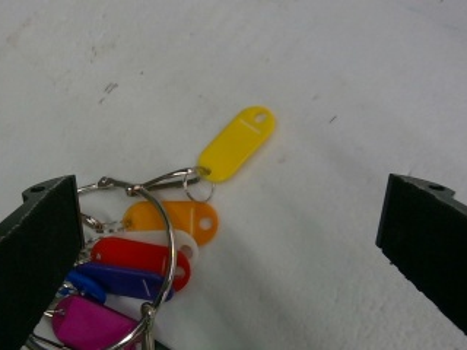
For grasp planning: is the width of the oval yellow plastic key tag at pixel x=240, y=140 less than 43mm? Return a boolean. true
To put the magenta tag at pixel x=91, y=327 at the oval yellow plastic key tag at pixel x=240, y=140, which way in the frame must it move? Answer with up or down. up
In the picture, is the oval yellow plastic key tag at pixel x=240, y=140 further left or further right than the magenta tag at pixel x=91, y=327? right
